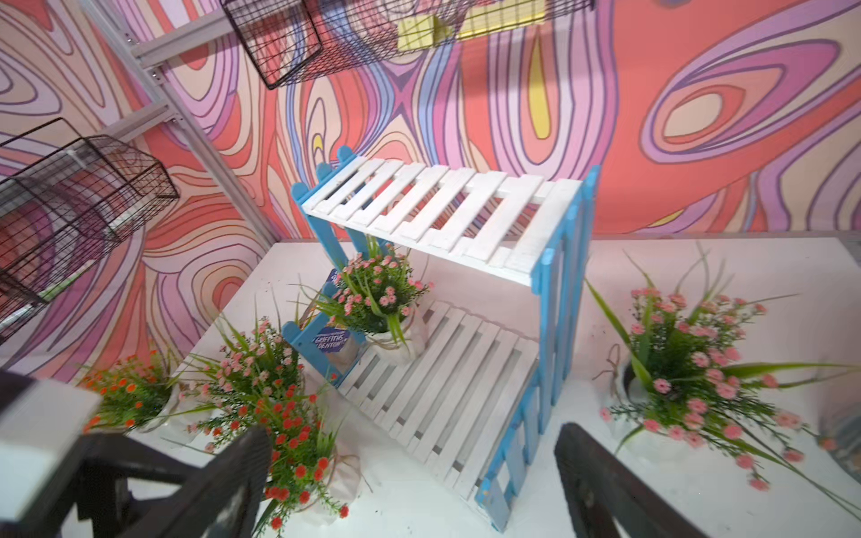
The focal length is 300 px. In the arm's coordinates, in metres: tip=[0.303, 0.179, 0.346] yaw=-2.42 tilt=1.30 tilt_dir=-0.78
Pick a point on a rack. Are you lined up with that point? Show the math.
Rack: at (438, 205)
Going straight down, the gripper lands: below the image
Error right in the image: about 0.007 m
Error up in the image: about 0.209 m
Image right, in the arm's axes = (cos(yaw), sin(yaw)) = (cos(-2.42), sin(-2.42)) = (-0.751, -0.661)
Image up, in the arm's axes = (-sin(yaw), cos(yaw)) = (0.661, -0.751)
Move = error right * image right + error up * image up = 0.007 * (-0.751, -0.661) + 0.209 * (0.661, -0.751) = (0.133, -0.162) m
Target = tip + move = (0.303, 0.179) + (0.133, -0.162) = (0.436, 0.017) m
Length of the move = sqrt(0.133^2 + (-0.162)^2) = 0.210 m
Lined up (within 0.02 m)? 0.210 >= 0.02, so no
